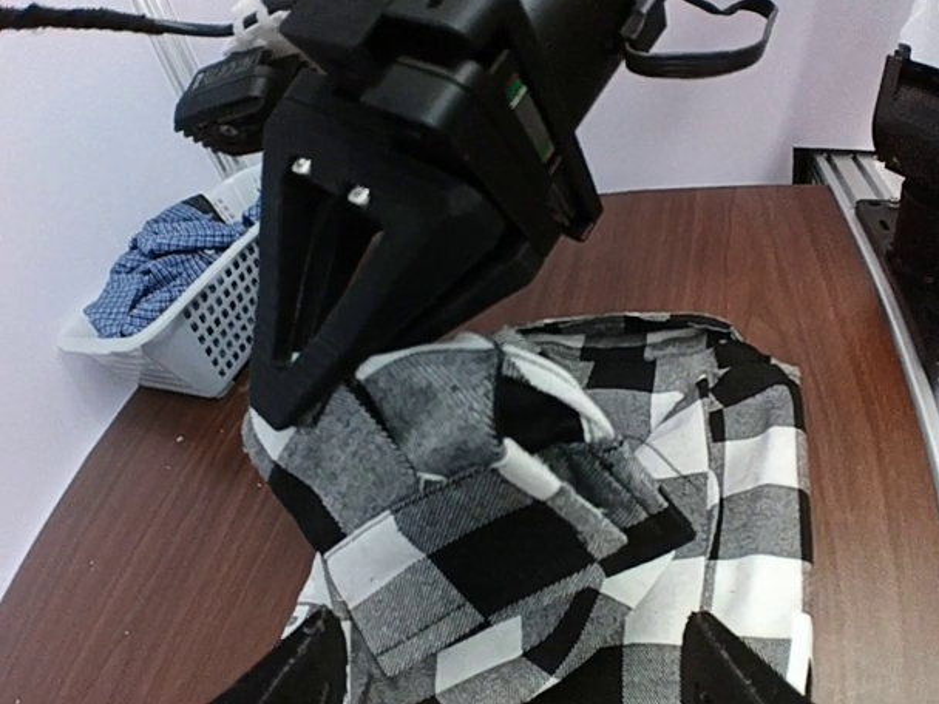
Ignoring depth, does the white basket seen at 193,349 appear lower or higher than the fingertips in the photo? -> higher
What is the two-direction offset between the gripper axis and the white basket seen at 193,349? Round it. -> 0.26 metres left, 0.05 metres down
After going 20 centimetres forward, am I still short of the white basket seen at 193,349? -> yes
